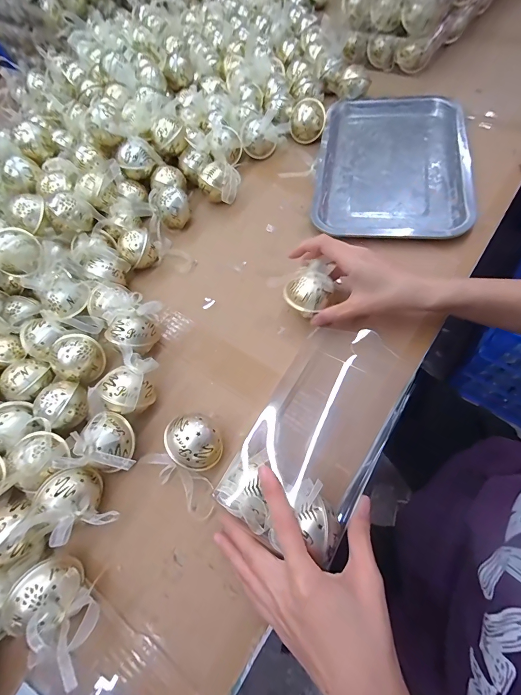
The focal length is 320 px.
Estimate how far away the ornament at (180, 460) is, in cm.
32.0
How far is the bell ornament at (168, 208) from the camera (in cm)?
48.2
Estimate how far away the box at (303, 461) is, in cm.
32.0
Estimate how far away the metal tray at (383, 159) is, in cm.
48.8
